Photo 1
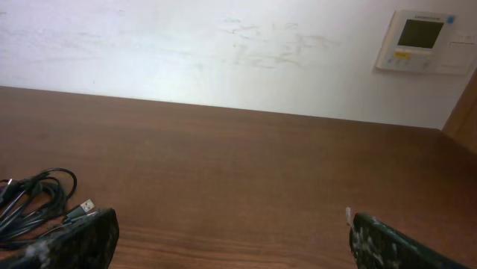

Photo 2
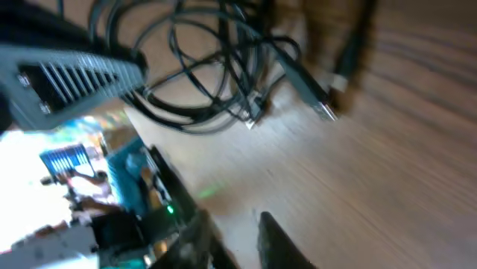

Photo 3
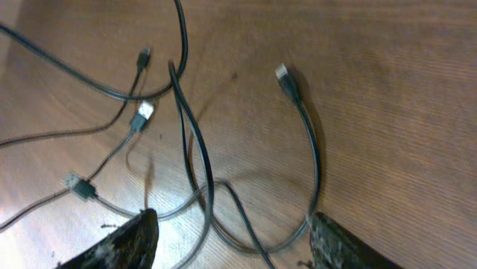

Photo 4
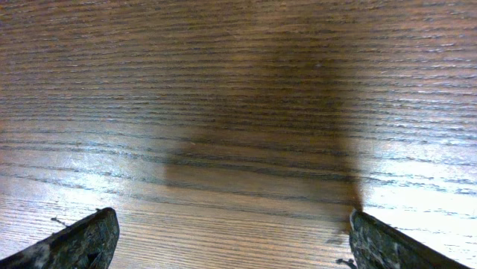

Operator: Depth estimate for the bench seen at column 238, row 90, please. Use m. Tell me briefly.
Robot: 0.087 m, roughly.
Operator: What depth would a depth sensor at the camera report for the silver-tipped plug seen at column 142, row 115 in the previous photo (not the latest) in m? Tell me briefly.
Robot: Roughly 0.250 m from the viewpoint.
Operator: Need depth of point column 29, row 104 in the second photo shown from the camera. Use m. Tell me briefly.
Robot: Maybe 0.145 m.
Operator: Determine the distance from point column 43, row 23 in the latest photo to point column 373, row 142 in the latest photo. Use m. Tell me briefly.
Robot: Straight line: 0.130 m.
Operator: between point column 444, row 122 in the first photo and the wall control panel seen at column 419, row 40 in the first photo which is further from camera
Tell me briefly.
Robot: Looks like point column 444, row 122 in the first photo.
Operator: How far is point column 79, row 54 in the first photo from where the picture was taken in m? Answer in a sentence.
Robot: It's about 0.578 m away.
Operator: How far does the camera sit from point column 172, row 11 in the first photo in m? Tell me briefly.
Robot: 0.530 m from the camera.
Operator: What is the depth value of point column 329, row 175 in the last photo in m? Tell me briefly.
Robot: Approximately 0.091 m.
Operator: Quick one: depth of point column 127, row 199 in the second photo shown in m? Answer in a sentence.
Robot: It's 1.689 m away.
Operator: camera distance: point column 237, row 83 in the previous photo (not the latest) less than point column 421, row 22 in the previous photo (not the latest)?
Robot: no
